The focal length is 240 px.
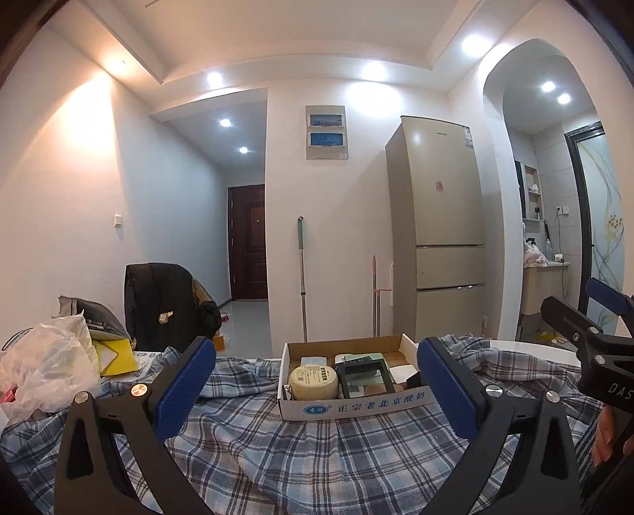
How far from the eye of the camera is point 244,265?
436.7cm

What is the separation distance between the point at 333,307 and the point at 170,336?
1146 millimetres

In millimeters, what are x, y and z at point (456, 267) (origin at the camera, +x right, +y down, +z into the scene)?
(838, 0, 1291)

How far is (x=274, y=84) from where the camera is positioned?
166.6cm

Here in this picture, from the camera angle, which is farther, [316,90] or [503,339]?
[316,90]

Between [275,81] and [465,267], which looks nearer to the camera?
[465,267]

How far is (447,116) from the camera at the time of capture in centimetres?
168.9

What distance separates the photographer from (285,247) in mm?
1765

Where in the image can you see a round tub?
(313, 382)

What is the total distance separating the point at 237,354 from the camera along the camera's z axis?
2085mm

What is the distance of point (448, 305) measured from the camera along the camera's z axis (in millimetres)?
1310

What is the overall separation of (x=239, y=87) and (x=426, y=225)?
194.4 centimetres

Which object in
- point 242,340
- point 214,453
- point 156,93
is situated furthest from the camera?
point 242,340

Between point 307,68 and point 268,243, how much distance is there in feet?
5.015

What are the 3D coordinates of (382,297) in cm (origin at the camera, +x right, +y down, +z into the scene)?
(49.5, 22.3, 176.9)

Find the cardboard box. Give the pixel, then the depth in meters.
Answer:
(349, 390), 0.326 meters

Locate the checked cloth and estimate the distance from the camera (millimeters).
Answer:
(317, 456), 212 millimeters

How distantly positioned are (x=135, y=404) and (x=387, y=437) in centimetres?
28.4

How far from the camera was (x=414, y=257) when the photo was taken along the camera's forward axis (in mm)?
1335

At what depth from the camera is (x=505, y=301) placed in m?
1.376
